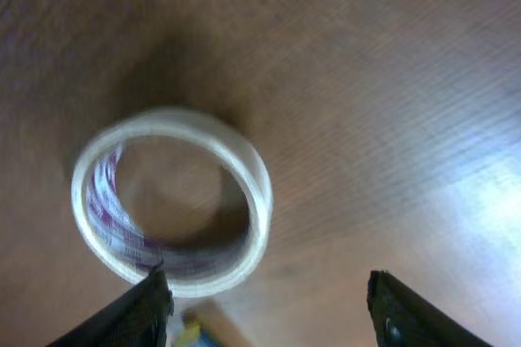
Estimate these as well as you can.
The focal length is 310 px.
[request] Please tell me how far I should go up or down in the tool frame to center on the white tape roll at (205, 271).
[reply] 5.1 cm down.
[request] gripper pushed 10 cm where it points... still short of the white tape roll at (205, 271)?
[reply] No.
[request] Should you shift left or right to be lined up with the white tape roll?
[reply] left
